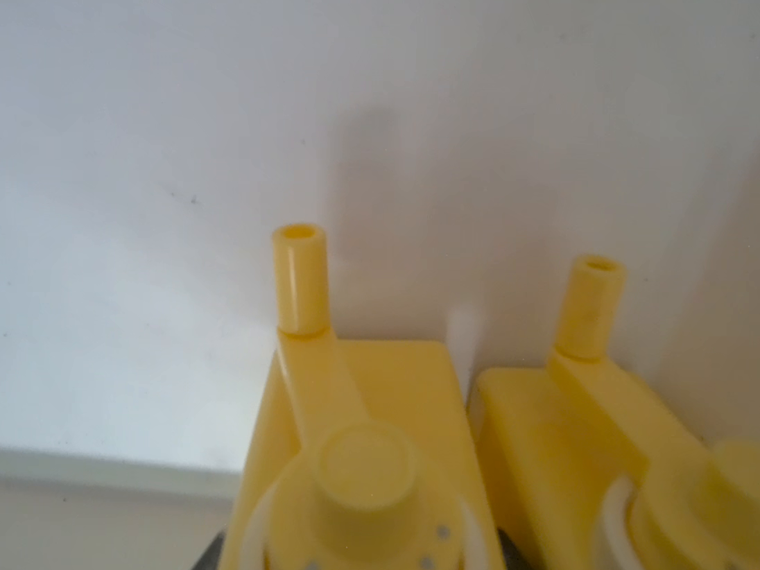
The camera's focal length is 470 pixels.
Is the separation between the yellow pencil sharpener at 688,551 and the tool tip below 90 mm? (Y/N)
Y
